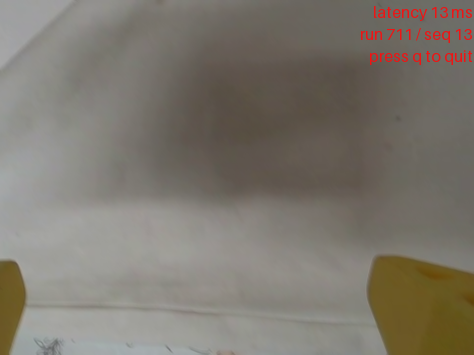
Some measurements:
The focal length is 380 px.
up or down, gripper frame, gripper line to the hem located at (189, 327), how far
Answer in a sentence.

Relative to where the jaws point in the wrist view, the hem located at (189, 327) is 7 cm down.

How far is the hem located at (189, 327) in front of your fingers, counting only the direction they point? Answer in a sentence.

The approach-axis offset between the TCP and the hem located at (189, 327) is 4 cm.

